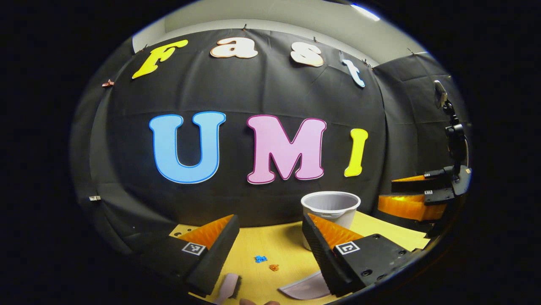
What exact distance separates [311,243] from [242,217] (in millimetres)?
553

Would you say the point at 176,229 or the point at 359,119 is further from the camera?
the point at 359,119

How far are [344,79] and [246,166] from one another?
2.622 ft

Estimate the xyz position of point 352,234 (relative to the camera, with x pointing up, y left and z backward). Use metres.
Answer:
(-0.076, -0.070, -0.080)

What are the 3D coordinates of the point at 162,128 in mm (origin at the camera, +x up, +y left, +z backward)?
(120, 427, -404)

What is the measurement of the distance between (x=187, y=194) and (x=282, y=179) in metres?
0.428

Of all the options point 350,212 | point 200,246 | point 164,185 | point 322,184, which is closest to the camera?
point 200,246

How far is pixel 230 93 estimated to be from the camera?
0.482 meters

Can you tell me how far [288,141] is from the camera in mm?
559

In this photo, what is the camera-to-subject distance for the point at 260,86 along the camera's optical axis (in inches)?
20.28

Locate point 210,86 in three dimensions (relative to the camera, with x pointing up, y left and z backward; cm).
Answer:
(32.6, 24.6, -45.3)

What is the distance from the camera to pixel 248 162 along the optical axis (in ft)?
1.757

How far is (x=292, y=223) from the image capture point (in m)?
0.631

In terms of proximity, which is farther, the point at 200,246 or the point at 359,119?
the point at 359,119

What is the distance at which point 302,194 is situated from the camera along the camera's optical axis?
1.974 feet

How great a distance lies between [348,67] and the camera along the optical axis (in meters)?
0.614

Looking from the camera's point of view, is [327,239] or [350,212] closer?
[327,239]

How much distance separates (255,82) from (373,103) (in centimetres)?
76.4

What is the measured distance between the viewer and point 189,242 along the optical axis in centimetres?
6.5

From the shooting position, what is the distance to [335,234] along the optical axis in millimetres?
86

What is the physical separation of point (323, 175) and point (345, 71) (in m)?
0.760

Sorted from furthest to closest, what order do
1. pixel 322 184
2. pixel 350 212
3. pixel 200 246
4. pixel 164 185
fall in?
pixel 322 184 → pixel 164 185 → pixel 350 212 → pixel 200 246

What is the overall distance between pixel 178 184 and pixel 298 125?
596 millimetres
